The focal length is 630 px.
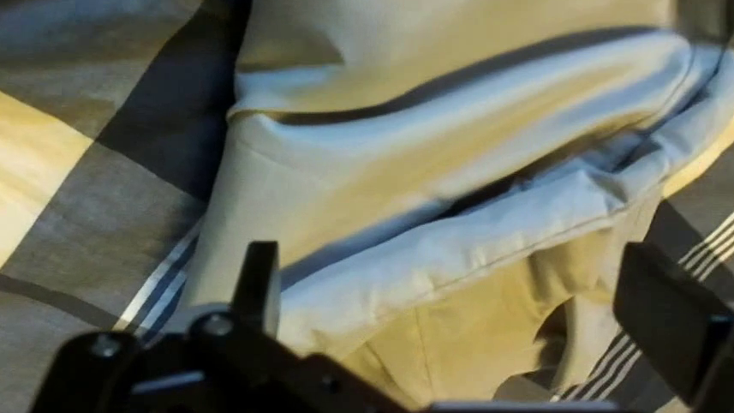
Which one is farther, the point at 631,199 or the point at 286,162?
the point at 631,199

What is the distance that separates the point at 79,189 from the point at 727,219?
1.370 feet

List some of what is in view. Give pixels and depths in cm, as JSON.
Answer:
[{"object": "cloth", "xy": [450, 8], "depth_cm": 25.2}]

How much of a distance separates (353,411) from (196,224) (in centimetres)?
22.1

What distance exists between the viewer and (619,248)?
0.369 metres

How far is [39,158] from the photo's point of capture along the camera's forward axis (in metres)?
0.253

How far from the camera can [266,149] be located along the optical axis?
0.816 ft

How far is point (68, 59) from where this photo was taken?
0.786ft

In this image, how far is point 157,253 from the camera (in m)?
0.290

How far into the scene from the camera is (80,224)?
10.69 inches

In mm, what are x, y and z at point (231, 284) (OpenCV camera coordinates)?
(-58, 33, 265)

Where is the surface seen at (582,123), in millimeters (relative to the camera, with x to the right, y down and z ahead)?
(99, -38, 297)

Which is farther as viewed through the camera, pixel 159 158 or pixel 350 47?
pixel 159 158

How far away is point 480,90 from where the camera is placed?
0.895 feet

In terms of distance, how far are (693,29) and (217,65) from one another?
0.790 ft

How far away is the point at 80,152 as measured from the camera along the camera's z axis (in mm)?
258

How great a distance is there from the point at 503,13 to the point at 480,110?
0.042 metres

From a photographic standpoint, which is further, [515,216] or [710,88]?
[710,88]
